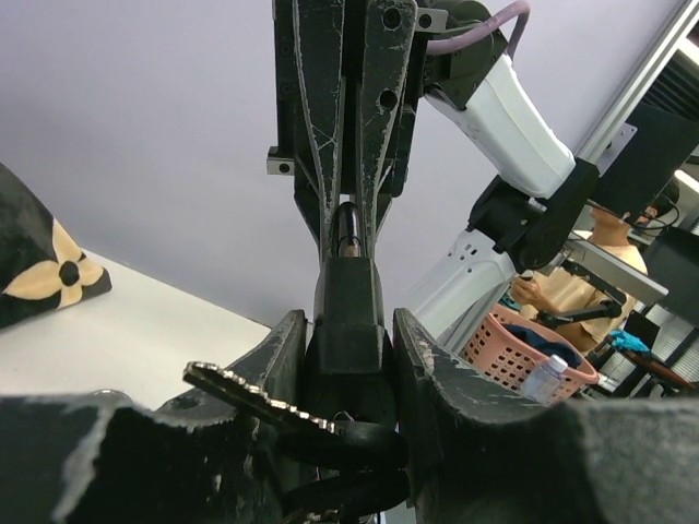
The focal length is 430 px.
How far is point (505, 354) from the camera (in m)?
0.824
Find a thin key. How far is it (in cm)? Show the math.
Location: (212, 379)
Opposite edges: (186, 366), (328, 436)
Apparent span = √((328 - 186)² + (436 - 366)²) = 158 px
Actual span ≈ 3.0 cm
Distance = focal length · actual span / apparent span = 430 · 3.0 / 158 = 8.2 cm
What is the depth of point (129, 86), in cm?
64.5
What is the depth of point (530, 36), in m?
0.666
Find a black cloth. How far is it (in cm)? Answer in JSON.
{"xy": [528, 335], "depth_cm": 88.6}
